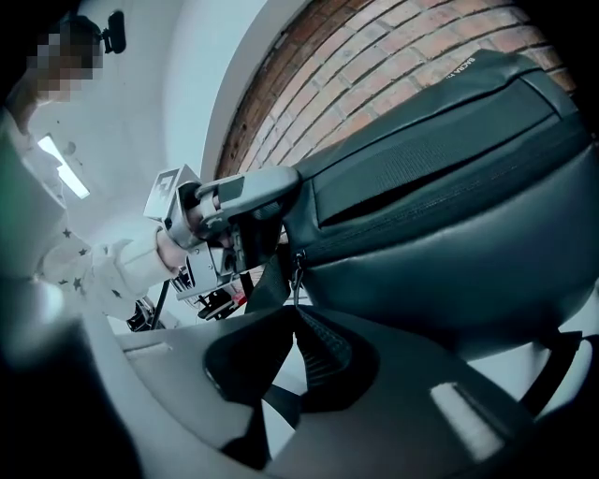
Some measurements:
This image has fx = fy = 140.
**Question:** hey which is further back, the surface at (215, 188) or the surface at (292, 139)
[1] the surface at (292, 139)
[2] the surface at (215, 188)
**Answer:** 1

**Question:** hey which is further back, the surface at (208, 156) or the surface at (298, 174)
[1] the surface at (208, 156)
[2] the surface at (298, 174)
**Answer:** 1

**Question:** hey which is further back, the surface at (226, 230) or the surface at (239, 161)
[1] the surface at (239, 161)
[2] the surface at (226, 230)
**Answer:** 1

**Question:** How far is the surface at (370, 262) from me, looking through this camera?
[1] 2.9 centimeters
[2] 15.1 centimeters
[3] 5.0 centimeters
[4] 8.7 centimeters
**Answer:** 4

